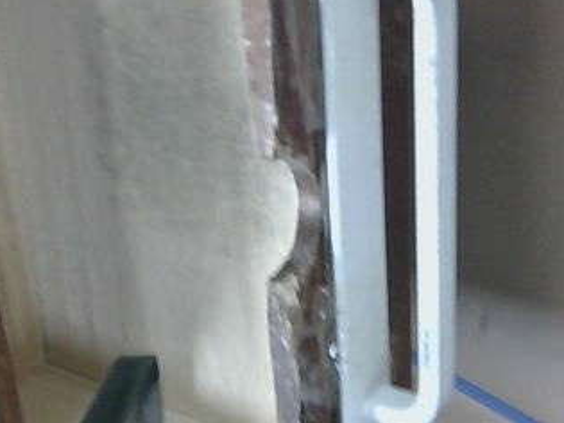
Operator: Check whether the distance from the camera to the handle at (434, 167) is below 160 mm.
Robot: no
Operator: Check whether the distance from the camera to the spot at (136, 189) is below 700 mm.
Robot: yes
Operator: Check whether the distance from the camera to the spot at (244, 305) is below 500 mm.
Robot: yes
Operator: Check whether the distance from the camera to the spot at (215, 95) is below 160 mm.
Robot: no
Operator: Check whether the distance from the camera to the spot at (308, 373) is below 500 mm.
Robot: yes
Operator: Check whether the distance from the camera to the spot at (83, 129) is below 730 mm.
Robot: yes
